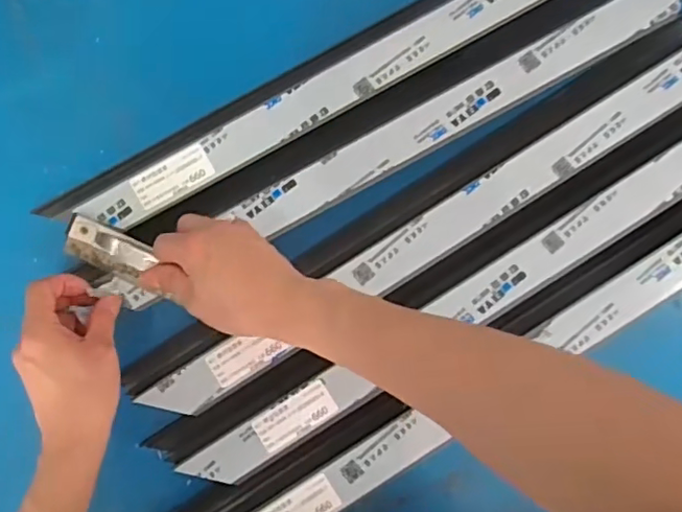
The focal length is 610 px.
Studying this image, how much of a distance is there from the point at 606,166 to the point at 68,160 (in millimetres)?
474

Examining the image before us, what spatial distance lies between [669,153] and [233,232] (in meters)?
0.39

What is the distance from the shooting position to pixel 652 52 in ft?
2.02

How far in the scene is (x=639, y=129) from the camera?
58.8cm

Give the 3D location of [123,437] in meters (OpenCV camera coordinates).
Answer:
(-0.200, 0.166, 0.538)

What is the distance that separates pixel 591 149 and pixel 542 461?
0.33m

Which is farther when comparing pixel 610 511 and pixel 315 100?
pixel 315 100

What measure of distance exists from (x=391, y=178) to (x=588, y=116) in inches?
6.95

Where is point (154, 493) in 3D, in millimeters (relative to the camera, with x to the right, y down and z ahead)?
(-173, 217, 545)

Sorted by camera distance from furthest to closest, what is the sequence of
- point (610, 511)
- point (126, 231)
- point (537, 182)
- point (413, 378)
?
1. point (537, 182)
2. point (126, 231)
3. point (413, 378)
4. point (610, 511)

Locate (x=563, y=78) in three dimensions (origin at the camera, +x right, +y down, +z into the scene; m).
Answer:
(0.184, -0.155, 0.580)

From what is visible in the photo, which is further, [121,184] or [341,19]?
[341,19]

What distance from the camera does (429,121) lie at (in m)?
0.56

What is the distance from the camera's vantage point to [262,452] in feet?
1.72

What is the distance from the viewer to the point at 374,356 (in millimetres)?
394

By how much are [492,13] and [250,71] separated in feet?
0.70

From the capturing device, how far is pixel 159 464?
1.788 ft

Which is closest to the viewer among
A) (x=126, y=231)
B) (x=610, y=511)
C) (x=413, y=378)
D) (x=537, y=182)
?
(x=610, y=511)

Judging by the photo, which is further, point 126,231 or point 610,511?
point 126,231

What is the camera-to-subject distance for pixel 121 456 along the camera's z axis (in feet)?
1.77

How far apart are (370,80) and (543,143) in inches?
6.24

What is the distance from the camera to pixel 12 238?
0.52 meters

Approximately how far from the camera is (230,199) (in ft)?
1.72
